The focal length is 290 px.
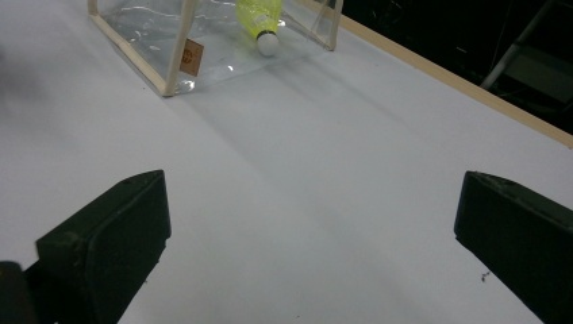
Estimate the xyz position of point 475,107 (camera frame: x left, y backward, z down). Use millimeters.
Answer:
(-234, -362, -67)

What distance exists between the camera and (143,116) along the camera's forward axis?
0.876 feet

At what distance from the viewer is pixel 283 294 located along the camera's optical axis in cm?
17.8

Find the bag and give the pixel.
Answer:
(172,51)

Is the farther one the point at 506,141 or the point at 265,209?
the point at 506,141

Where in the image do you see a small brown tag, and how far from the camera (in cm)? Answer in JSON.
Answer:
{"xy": [191, 57], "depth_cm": 27.8}

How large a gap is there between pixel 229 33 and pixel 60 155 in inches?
10.42

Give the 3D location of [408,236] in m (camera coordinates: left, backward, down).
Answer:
(-0.092, -0.219, 0.056)

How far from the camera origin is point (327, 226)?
21.6 centimetres

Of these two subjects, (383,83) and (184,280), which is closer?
(184,280)

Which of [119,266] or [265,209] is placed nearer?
[119,266]

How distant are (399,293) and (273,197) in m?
0.107

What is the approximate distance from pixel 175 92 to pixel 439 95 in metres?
0.315

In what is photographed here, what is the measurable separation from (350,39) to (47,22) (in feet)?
1.306

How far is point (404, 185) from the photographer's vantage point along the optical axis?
254 mm

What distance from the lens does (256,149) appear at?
260 mm

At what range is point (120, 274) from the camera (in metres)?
0.064

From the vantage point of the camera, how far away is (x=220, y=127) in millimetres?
272

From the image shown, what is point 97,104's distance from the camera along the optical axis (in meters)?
0.269
